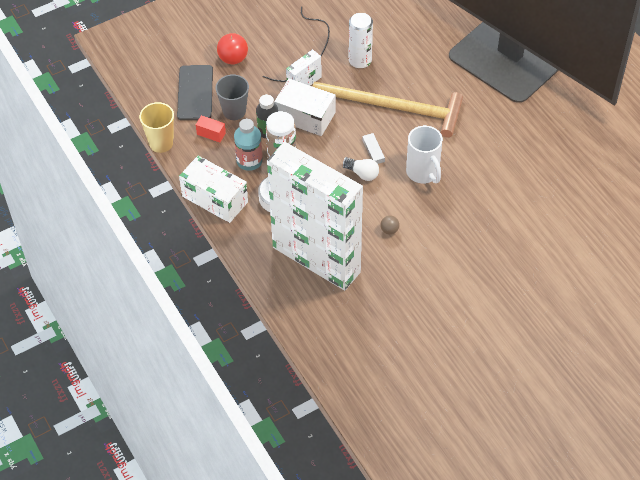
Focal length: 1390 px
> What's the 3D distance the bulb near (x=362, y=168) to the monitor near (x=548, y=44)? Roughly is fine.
I'd say 49 cm.
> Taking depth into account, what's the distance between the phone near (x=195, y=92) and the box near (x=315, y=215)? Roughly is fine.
59 cm
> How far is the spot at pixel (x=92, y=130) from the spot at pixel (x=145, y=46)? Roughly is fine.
Roughly 98 cm in a straight line.
